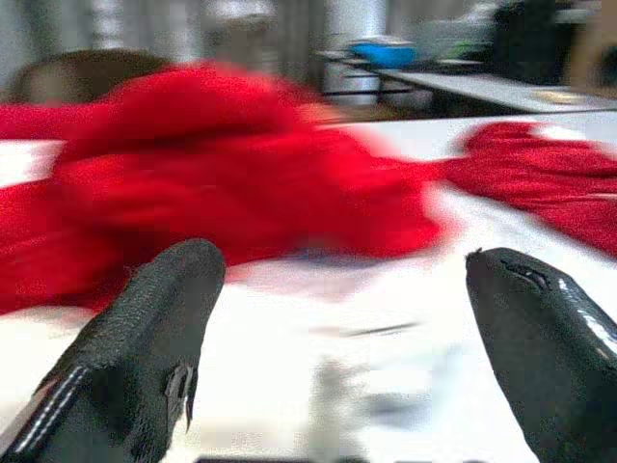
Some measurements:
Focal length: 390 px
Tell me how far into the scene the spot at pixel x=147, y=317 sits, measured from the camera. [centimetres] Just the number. 6.3
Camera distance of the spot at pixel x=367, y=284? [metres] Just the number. 0.240
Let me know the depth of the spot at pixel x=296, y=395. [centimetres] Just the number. 16.7
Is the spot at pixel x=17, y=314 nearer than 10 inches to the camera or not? Yes
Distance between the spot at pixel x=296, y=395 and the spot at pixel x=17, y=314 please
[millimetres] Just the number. 130
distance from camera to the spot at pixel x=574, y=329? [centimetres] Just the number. 6.3
